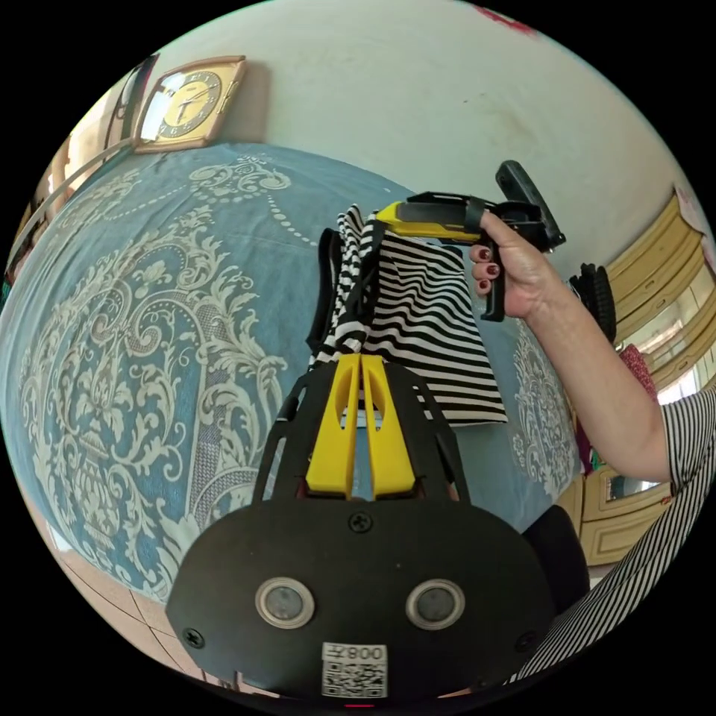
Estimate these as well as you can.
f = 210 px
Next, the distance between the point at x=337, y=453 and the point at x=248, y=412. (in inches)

Around 5.1 inches

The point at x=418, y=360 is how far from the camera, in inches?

Around 10.2 inches

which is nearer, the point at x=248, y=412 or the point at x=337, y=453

The point at x=337, y=453

